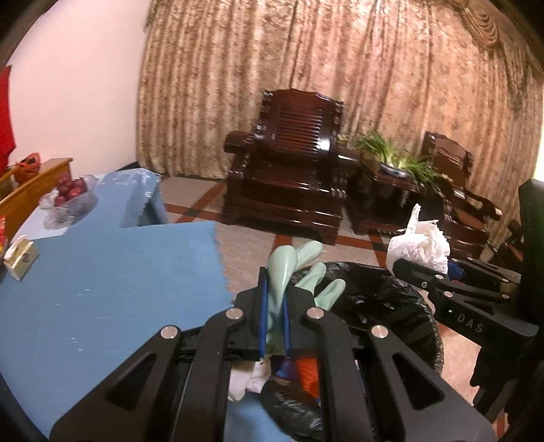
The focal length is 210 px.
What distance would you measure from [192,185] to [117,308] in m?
1.89

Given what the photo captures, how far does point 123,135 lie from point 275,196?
76.69 inches

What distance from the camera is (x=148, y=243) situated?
424 mm

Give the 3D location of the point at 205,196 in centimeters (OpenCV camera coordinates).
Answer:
(-61.5, -24.4, 180.2)

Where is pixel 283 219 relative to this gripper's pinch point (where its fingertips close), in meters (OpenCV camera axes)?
(0.062, -0.057, 1.217)

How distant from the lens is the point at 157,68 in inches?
62.57

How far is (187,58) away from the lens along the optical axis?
5.045 feet

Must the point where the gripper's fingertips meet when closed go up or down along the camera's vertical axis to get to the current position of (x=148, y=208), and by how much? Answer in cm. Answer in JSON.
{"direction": "up", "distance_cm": 11.1}

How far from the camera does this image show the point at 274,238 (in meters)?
1.38

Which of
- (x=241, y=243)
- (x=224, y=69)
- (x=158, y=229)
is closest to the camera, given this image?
(x=158, y=229)

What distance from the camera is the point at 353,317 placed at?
0.41 meters

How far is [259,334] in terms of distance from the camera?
71 millimetres

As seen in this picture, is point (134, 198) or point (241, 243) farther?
point (241, 243)

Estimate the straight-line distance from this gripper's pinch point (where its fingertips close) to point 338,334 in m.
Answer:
0.07

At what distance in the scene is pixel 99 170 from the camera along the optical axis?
5.023 feet

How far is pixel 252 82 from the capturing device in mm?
1638

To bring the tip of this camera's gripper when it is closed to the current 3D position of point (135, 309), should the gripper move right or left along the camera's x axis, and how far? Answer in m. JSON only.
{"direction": "left", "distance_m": 0.240}

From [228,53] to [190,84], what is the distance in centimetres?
50.2

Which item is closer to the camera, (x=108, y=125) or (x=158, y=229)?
(x=158, y=229)

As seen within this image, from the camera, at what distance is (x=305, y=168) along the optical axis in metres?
1.69

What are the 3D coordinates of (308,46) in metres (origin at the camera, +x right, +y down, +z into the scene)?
(0.316, -1.590, 1.367)

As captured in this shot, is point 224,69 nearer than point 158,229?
No

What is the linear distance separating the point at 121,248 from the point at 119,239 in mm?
32

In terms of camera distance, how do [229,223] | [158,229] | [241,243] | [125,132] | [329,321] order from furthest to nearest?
[125,132]
[229,223]
[241,243]
[158,229]
[329,321]

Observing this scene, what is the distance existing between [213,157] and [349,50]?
1787 mm

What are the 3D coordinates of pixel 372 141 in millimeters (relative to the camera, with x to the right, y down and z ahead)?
(798, -658, 1464)

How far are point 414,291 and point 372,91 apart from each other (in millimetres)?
1862
